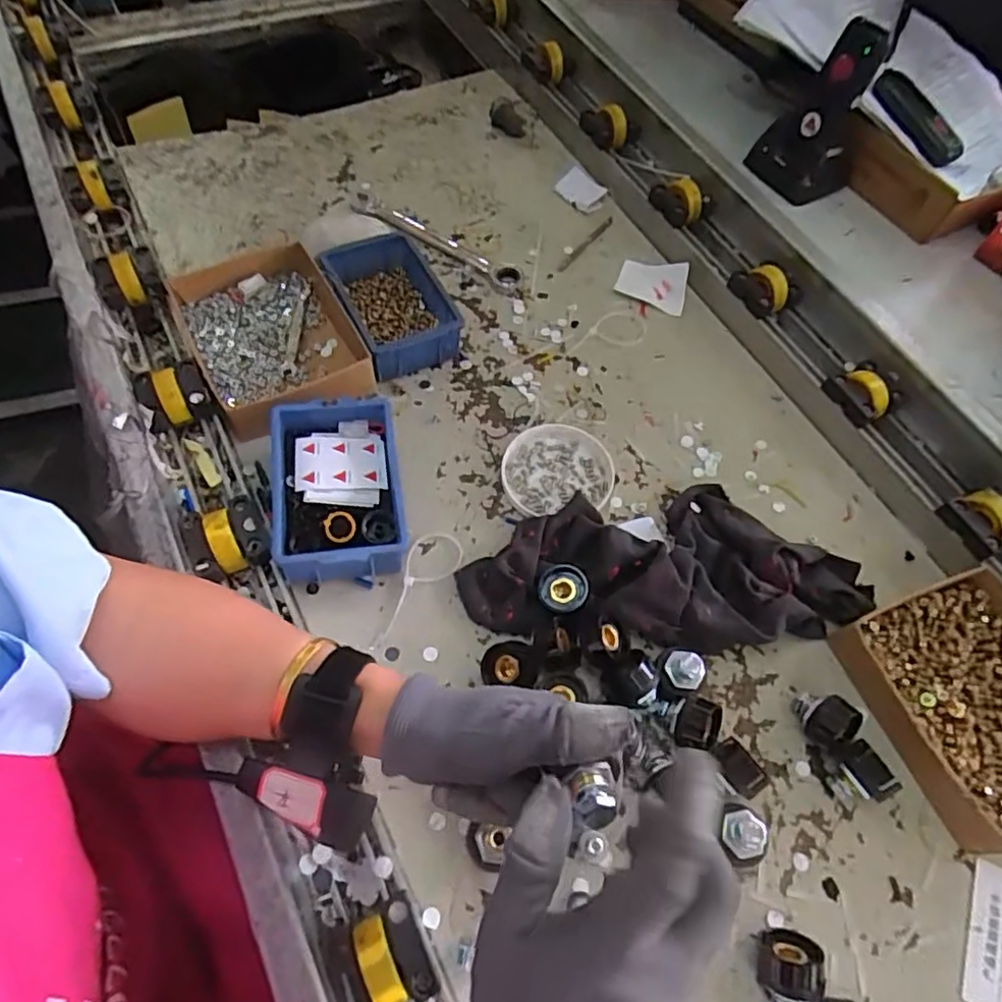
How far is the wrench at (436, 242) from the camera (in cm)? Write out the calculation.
Edge pixels: (352, 201), (520, 285)
Actual size across the line of sight ≈ 21.0 cm
Size in the image = √((520 - 352)² + (285 - 201)²) = 188 px
Focal length ≈ 640 px
Distance = focal length × actual size / size in the image = 640 × 21.0 / 188 = 71.5 cm
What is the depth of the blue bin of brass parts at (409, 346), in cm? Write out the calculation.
Edge pixels: (364, 239), (431, 368)
Actual size across the line of sight ≈ 14.4 cm
Size in the image = √((431 - 364)² + (368 - 239)²) = 145 px
Distance = focal length × actual size / size in the image = 640 × 14.4 / 145 = 63.6 cm
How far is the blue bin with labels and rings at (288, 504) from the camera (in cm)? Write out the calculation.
Edge pixels: (342, 399), (341, 580)
Actual size across the line of sight ≈ 14.9 cm
Size in the image = √((342 - 341)² + (580 - 399)²) = 181 px
Distance = focal length × actual size / size in the image = 640 × 14.9 / 181 = 52.7 cm
